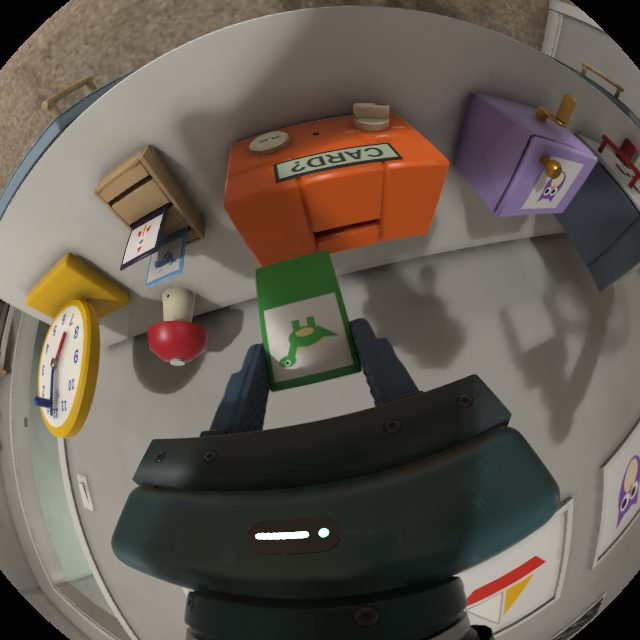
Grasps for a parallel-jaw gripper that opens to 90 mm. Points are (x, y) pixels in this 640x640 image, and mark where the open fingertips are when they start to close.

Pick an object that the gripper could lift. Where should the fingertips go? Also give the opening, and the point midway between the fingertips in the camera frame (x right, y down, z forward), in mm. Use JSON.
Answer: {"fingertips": [[124, 233], [191, 253]], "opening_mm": 79, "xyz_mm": [-164, -78, 203]}

